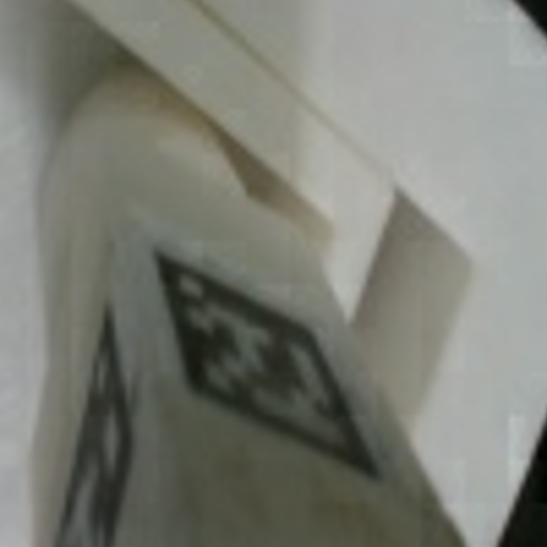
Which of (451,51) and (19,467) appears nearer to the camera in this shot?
(451,51)

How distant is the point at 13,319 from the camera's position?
0.144 meters

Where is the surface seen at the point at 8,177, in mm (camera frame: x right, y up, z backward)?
(-44, 9, -139)

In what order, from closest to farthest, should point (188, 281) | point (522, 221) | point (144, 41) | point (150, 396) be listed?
1. point (150, 396)
2. point (188, 281)
3. point (144, 41)
4. point (522, 221)

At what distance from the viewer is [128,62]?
0.141 meters

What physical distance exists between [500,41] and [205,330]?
6.3 centimetres

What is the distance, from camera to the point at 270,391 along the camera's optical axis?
8.4 centimetres

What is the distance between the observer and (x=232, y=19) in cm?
11.7

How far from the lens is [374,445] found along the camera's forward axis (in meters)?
0.087

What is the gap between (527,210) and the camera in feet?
0.450

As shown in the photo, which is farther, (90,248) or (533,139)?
(533,139)

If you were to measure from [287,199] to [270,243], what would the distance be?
0.050ft

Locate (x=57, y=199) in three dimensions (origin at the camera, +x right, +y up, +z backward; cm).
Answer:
(-3.3, 0.6, -12.9)

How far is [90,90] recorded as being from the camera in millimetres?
139

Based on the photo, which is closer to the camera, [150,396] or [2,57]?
[150,396]

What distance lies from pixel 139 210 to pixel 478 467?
0.224 feet

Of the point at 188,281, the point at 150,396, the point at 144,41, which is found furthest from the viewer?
the point at 144,41

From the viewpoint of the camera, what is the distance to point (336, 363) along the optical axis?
0.098m

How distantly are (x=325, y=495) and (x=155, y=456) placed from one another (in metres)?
0.015

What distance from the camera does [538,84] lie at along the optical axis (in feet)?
0.437

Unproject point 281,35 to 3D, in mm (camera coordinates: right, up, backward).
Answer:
(1, 18, -120)
